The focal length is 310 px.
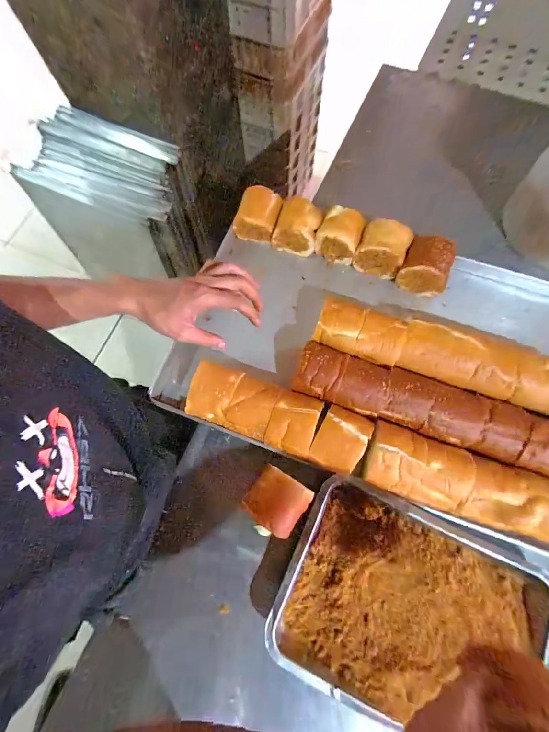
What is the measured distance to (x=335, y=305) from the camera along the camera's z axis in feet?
1.679

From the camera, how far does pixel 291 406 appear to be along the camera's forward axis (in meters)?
0.468

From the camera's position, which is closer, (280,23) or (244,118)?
(280,23)

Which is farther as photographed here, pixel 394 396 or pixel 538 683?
pixel 394 396

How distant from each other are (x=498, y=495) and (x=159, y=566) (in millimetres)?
509

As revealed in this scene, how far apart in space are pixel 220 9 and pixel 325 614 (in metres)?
1.458

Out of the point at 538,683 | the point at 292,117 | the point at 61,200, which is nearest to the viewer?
the point at 538,683

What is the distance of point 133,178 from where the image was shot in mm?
885

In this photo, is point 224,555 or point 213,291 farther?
point 224,555

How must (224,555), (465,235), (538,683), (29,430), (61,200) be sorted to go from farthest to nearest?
1. (61,200)
2. (465,235)
3. (224,555)
4. (538,683)
5. (29,430)

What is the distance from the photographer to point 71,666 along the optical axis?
0.422 m

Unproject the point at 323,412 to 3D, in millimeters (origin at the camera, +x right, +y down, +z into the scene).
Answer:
(75, 71, 472)

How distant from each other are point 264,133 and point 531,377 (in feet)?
4.126

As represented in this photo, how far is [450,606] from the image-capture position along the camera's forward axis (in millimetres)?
422

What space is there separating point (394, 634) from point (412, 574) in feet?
0.259

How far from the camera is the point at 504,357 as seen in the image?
0.482 metres

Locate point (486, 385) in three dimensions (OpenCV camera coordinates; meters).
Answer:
(0.330, 0.031, 0.484)

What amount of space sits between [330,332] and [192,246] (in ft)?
2.004

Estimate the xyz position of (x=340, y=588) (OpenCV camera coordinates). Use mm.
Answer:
(93, 311, 434)

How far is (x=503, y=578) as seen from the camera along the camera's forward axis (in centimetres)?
44.3

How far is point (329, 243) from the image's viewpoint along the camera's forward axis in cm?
56.6

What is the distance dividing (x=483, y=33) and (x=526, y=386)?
1.154 m

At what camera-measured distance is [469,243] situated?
2.401 feet
